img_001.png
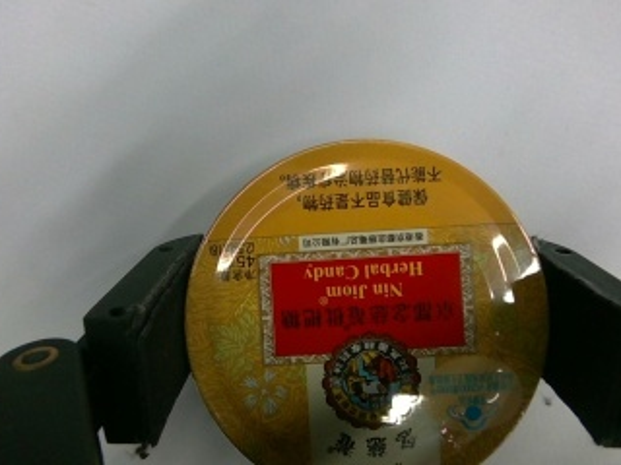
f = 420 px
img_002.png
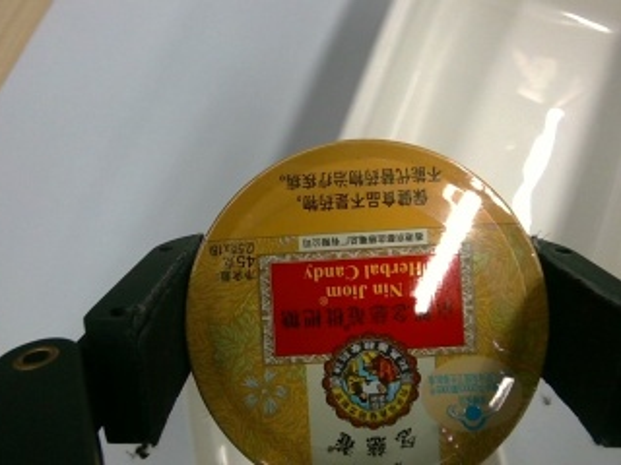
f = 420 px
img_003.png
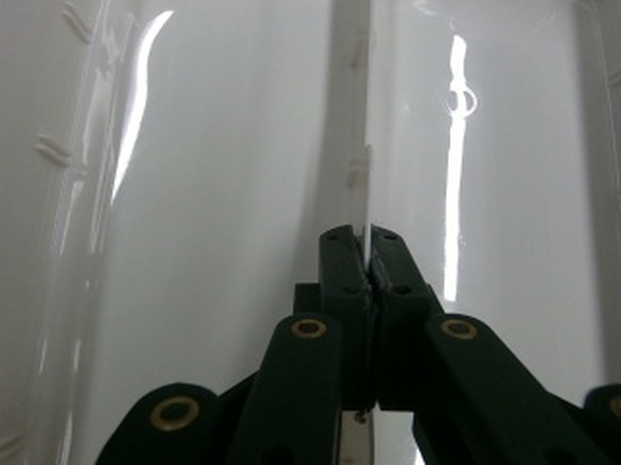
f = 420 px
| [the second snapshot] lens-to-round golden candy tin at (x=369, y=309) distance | 3.1 inches |
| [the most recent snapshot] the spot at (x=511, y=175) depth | 7.9 inches |
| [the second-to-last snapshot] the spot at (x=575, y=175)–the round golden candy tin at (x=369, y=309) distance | 10.5 inches |
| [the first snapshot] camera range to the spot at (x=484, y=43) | 4.1 inches |
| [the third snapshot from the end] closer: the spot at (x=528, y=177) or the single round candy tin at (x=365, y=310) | the single round candy tin at (x=365, y=310) |
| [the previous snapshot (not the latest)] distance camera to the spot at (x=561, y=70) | 11.4 inches |
